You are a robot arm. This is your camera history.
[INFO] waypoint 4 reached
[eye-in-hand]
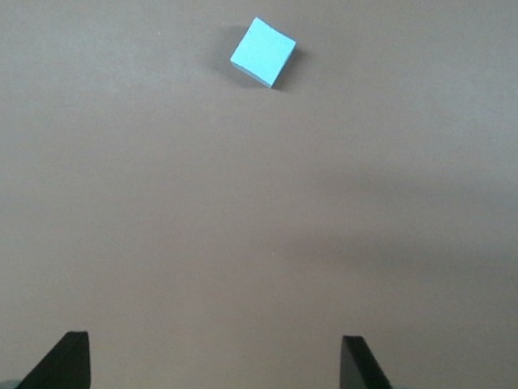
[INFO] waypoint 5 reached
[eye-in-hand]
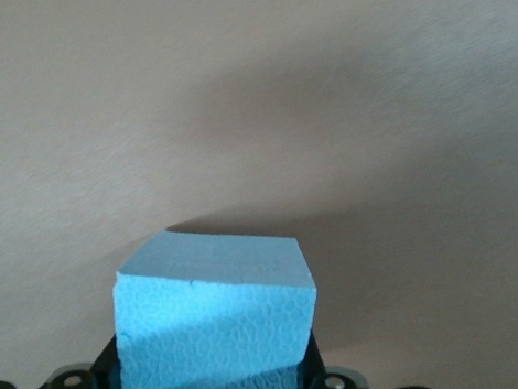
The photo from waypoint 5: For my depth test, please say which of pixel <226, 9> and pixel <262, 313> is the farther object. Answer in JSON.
{"estimate": "pixel <226, 9>"}
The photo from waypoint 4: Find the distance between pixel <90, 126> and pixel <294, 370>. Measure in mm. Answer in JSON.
{"estimate_mm": 479}
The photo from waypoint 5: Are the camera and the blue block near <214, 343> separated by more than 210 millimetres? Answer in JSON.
{"estimate": false}
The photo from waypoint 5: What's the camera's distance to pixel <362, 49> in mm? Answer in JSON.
{"estimate_mm": 177}
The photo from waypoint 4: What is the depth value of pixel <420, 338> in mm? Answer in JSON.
{"estimate_mm": 655}
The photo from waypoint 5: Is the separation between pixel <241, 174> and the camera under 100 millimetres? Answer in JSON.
{"estimate": false}
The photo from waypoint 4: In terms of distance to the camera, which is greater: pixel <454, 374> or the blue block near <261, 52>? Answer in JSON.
{"estimate": "pixel <454, 374>"}
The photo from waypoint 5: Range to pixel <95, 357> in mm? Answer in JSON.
{"estimate_mm": 188}
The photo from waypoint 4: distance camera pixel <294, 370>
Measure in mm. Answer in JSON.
{"estimate_mm": 665}
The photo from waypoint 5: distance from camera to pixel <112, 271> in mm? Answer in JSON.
{"estimate_mm": 184}
